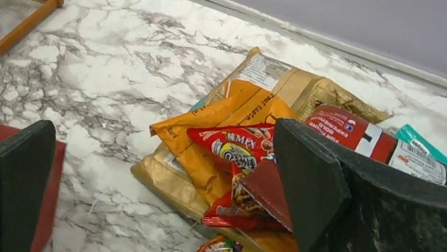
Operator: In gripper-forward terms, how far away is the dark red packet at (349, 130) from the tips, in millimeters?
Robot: around 127 millimeters
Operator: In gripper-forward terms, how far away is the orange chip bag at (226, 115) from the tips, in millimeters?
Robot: around 157 millimeters
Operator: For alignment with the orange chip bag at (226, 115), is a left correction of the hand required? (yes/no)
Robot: no
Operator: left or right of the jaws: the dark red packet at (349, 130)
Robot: right
